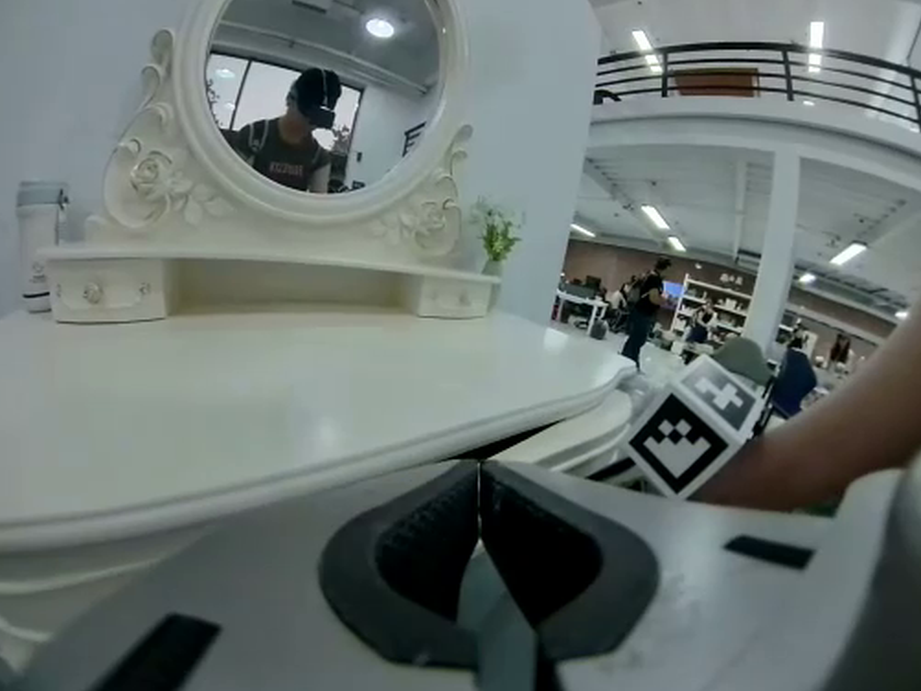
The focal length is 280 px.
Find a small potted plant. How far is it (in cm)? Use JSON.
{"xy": [497, 223], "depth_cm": 60.3}
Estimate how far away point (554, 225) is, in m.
0.92
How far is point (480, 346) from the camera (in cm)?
41.2
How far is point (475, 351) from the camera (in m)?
0.38
